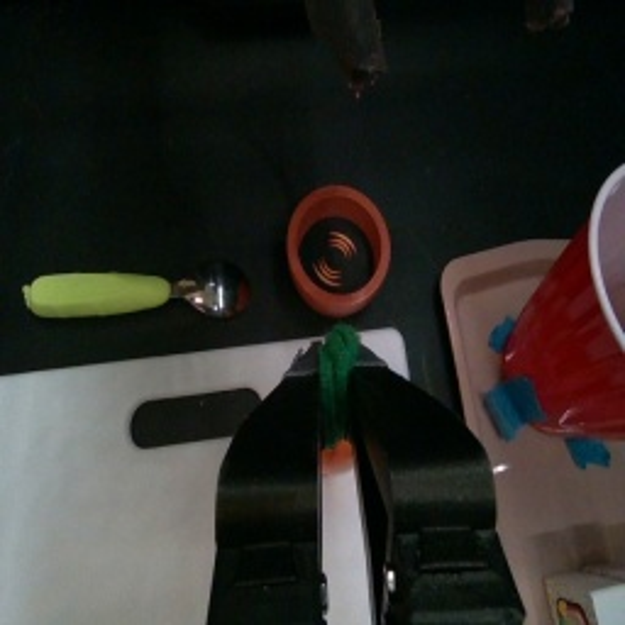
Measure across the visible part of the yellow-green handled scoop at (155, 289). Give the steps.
Real size: about 14.1 cm
Opposite edges: (25, 289), (247, 289)
Apparent size = 247 - 25 = 222 px
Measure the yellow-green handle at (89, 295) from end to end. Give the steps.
Real size: about 8.9 cm
Opposite edges: (25, 295), (169, 295)
Apparent size = 169 - 25 = 144 px
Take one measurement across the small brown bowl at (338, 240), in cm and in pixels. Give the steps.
Real size: about 6.4 cm
Opposite edges: (289, 251), (389, 251)
Apparent size = 389 - 289 = 100 px
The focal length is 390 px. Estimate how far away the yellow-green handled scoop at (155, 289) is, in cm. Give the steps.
Depth = focal length * real size / apparent size = 390 * 14.1 / 222 = 24.8 cm
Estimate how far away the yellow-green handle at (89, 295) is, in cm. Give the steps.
Depth = focal length * real size / apparent size = 390 * 8.9 / 144 = 24.1 cm
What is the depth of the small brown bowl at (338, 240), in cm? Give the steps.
Depth = focal length * real size / apparent size = 390 * 6.4 / 100 = 25.0 cm
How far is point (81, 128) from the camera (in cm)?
29.8
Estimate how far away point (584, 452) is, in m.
0.242
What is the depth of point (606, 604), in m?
0.190
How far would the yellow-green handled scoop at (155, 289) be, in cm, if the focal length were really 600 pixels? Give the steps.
Depth = focal length * real size / apparent size = 600 * 14.1 / 222 = 38.1 cm
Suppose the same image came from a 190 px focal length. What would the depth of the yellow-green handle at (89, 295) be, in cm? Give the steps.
Depth = focal length * real size / apparent size = 190 * 8.9 / 144 = 11.7 cm
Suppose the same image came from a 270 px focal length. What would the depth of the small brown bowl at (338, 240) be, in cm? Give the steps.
Depth = focal length * real size / apparent size = 270 * 6.4 / 100 = 17.3 cm
